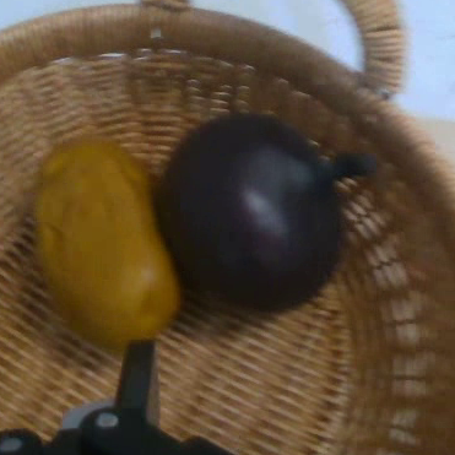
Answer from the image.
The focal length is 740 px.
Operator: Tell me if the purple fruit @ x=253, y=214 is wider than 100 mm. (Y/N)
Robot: N
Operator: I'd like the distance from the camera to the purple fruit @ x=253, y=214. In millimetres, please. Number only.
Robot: 270
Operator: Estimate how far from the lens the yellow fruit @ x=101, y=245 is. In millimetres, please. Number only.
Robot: 281
